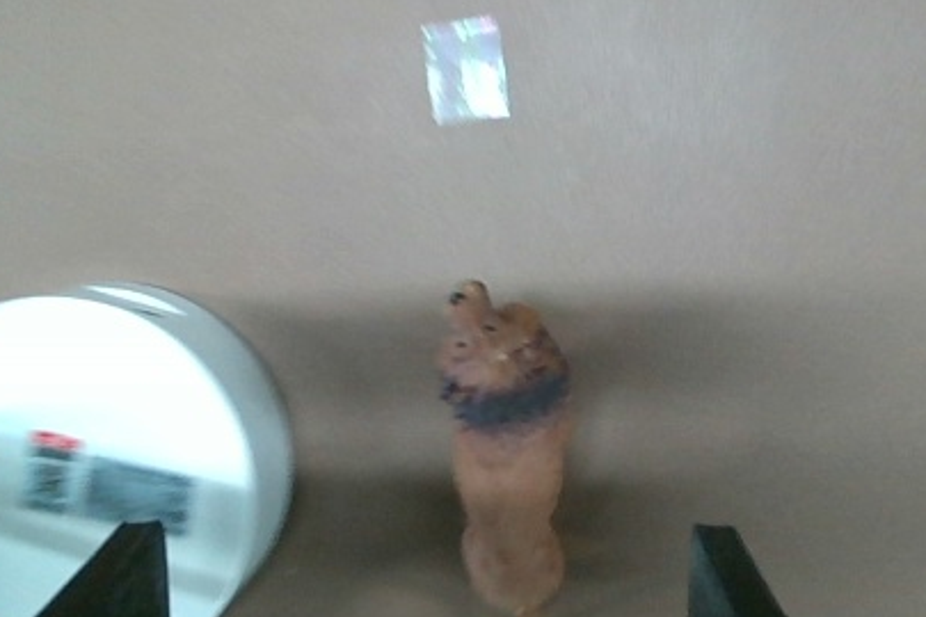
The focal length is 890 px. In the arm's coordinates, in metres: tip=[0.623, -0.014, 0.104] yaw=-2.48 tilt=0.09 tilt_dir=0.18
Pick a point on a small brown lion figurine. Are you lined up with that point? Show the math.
Small brown lion figurine: pixel (504, 366)
Going straight down, the gripper lands at: (466, 442)
Offset right in the image ≈ 0.011 m
Offset up in the image ≈ 0.023 m
Image right, in the arm's axes = (cos(yaw), sin(yaw)) = (cos(-2.48), sin(-2.48)) = (-0.789, -0.614)
Image up, in the arm's axes = (-sin(yaw), cos(yaw)) = (0.614, -0.789)
Move = offset right · image right + offset up · image up = 0.011 · (-0.789, -0.614) + 0.023 · (0.614, -0.789) = (0.005, -0.025) m
Target = tip + move = (0.623, -0.014) + (0.005, -0.025) = (0.628, -0.039) m
Length of the move = √(0.005² + (-0.025)²) = 0.025 m
Lined up (within 0.02 m)? 0.025 ≥ 0.02, so no
